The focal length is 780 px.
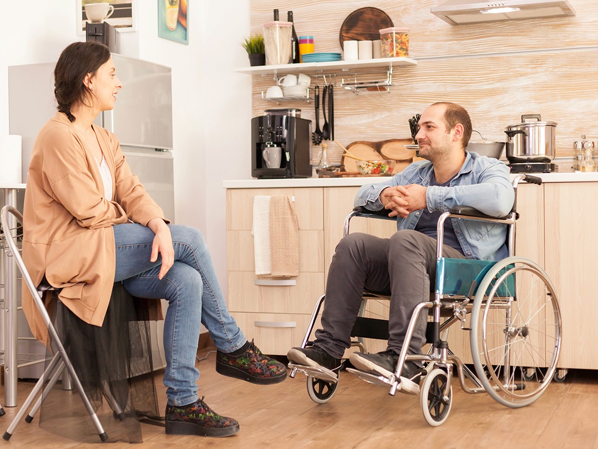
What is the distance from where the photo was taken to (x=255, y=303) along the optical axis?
358 cm

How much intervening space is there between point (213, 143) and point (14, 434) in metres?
2.19

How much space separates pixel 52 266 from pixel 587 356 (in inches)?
82.7

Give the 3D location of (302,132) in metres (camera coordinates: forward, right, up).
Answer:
(3.78, 0.01, 0.45)

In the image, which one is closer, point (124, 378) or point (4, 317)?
point (124, 378)

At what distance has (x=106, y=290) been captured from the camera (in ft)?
7.41

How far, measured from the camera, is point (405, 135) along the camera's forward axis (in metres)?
3.92

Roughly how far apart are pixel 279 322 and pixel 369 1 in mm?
1711

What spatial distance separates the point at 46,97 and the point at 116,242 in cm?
122

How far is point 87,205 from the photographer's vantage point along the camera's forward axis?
2.25 m

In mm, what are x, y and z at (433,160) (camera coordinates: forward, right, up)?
(2849, 491, 232)

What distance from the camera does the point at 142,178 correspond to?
340 cm

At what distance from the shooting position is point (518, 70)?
3.72 meters

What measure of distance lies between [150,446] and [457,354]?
1.54 meters

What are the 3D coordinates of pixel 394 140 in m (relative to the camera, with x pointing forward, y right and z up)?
(3.90, 0.48, 0.42)

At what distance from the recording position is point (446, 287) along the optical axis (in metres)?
2.47

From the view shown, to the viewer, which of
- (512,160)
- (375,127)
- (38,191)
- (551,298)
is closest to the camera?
(38,191)

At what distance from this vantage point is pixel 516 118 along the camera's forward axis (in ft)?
12.2

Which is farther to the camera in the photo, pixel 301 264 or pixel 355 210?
pixel 301 264

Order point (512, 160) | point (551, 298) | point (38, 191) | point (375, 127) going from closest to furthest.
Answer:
point (38, 191)
point (551, 298)
point (512, 160)
point (375, 127)

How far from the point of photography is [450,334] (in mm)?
3354

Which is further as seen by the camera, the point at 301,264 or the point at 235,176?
the point at 235,176

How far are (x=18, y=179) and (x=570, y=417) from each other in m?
2.28
